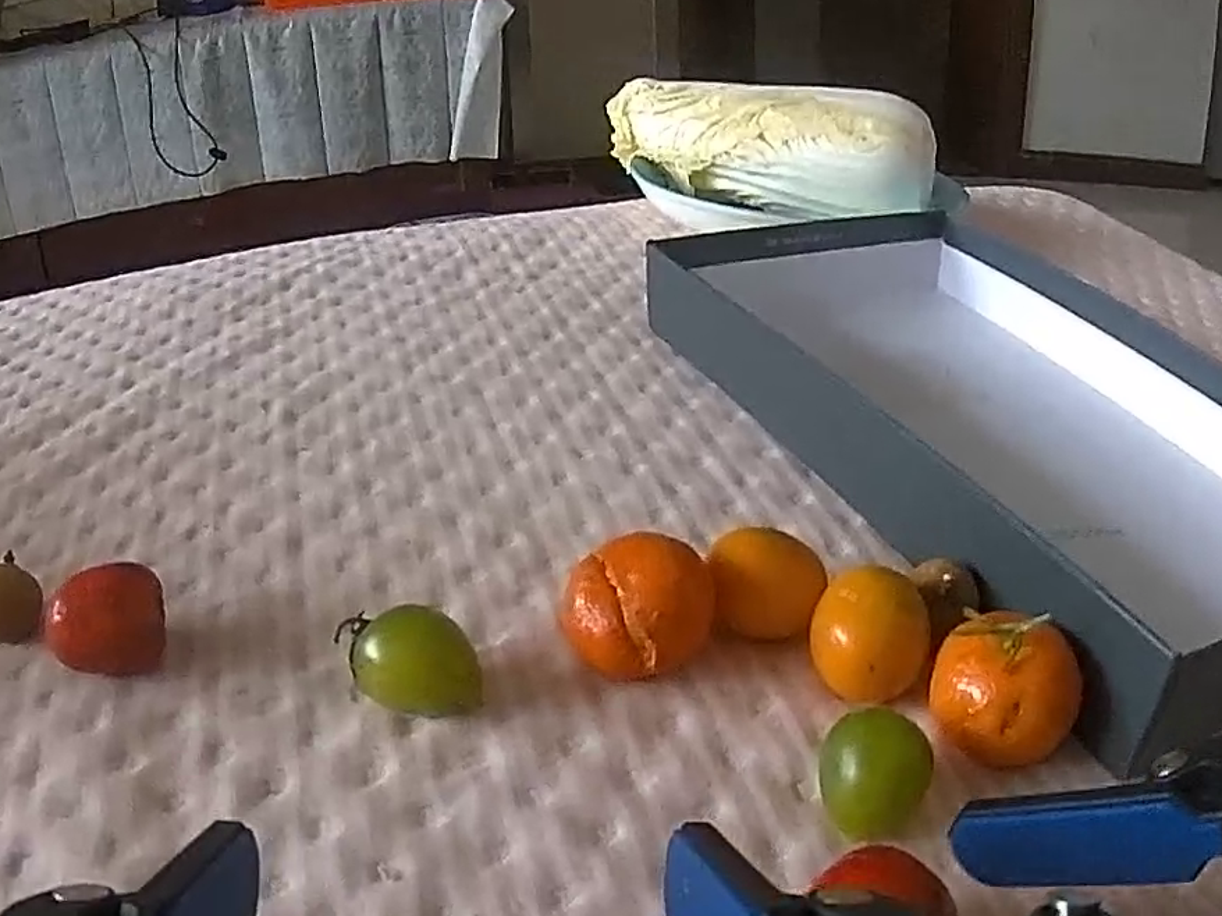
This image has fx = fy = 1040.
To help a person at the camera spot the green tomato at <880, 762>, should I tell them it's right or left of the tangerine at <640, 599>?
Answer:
right
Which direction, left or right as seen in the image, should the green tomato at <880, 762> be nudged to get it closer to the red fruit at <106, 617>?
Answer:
left
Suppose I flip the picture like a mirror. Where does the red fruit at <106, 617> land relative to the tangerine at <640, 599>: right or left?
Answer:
right
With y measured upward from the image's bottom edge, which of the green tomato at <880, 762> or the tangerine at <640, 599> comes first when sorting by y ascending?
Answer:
the green tomato
